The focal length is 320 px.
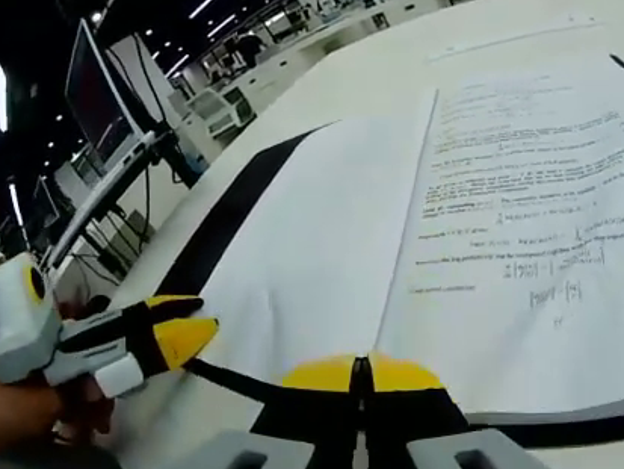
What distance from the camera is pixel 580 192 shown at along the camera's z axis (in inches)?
4.26

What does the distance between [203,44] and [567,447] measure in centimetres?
647.7

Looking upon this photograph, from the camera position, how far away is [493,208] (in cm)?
13.7

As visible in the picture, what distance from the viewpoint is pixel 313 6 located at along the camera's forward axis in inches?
193.29

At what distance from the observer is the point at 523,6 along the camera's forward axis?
0.41m

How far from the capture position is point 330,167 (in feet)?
0.94

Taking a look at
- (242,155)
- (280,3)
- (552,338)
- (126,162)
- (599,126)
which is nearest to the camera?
(552,338)

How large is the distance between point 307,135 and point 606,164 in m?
0.35

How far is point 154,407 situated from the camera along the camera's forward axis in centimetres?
19.5

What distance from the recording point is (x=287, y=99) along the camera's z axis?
698mm

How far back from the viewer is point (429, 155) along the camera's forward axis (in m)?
0.20

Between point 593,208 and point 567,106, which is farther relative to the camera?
point 567,106

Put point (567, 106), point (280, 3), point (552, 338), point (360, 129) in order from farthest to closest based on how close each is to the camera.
point (280, 3) > point (360, 129) > point (567, 106) > point (552, 338)

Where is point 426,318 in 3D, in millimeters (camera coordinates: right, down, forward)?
(46, 35, 120)

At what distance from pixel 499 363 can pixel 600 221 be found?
0.250 ft

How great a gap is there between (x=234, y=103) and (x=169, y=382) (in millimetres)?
3159

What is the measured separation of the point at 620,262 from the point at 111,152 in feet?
2.48

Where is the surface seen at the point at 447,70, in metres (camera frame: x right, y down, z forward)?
(0.161, -0.201, 0.326)

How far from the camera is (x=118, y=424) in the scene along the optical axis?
20.4 centimetres

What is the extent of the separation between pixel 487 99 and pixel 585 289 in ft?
0.62

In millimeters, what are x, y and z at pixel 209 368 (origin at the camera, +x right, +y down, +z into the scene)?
(-70, 88, 191)

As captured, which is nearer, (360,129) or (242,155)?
(360,129)

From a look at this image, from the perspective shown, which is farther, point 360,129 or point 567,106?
point 360,129
